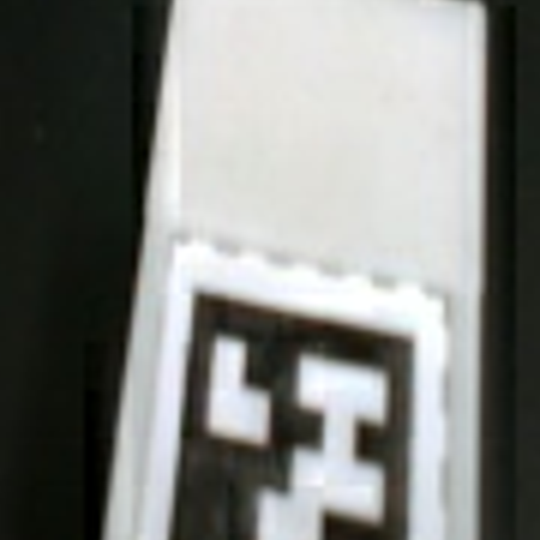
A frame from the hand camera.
> What's the camera's distance to the point at (x=309, y=357)? Reply in plain English.
Roughly 8.3 cm.
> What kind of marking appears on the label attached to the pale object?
It bears a blocky, square-edged pattern in black and white, resembling a fiducial marker.
> dist the spot at (x=225, y=393) to the point at (x=309, y=357)? Reply in plain English.
My estimate is 0.8 cm.
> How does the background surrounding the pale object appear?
The background is very dark, nearly black, and shows little discernible detail.
> distance from camera to the spot at (x=225, y=393)? Reply in plain English.
About 8.2 cm.
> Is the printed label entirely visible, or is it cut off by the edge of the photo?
The label is cut off by the bottom edge of the photo.
